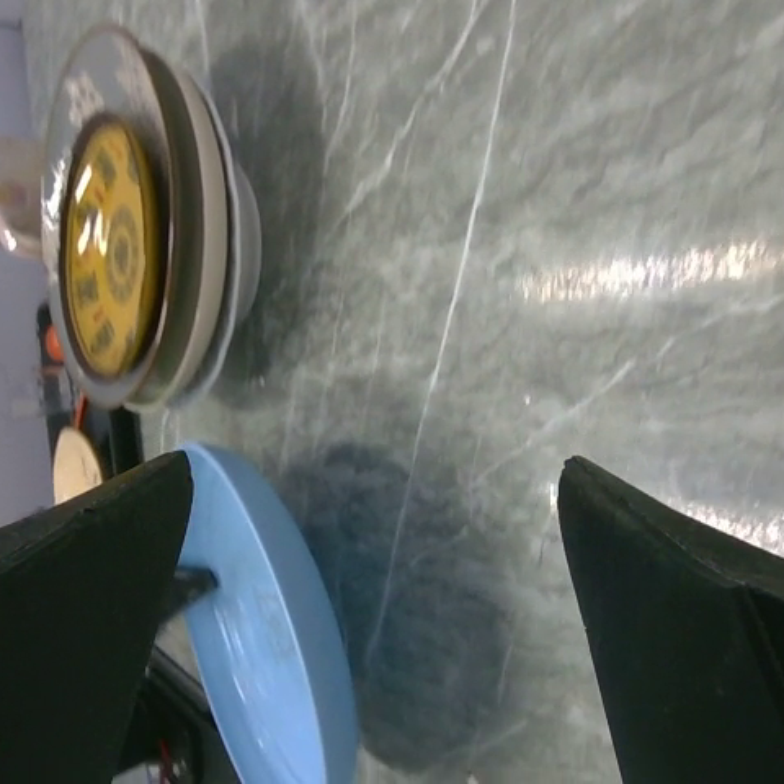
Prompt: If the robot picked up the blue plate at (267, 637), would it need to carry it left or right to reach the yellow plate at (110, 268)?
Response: left

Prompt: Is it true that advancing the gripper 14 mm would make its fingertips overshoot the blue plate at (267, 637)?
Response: no

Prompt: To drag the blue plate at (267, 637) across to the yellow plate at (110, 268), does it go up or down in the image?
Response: up

